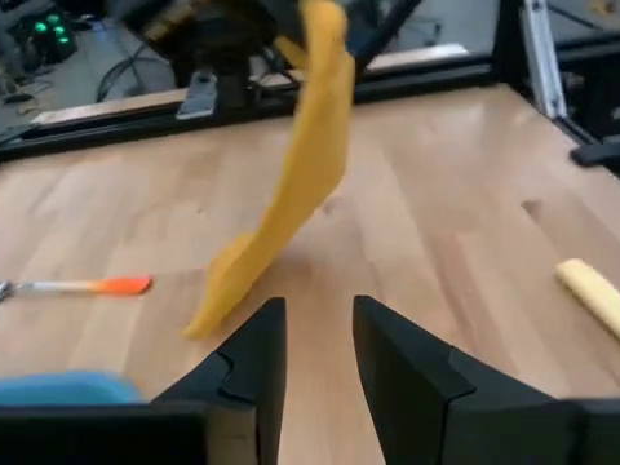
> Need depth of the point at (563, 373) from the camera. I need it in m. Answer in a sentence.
I'd say 0.264 meters.
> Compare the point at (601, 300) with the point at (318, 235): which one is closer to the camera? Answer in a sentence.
The point at (601, 300) is closer to the camera.
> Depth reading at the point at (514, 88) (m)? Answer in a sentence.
The depth is 0.591 meters.
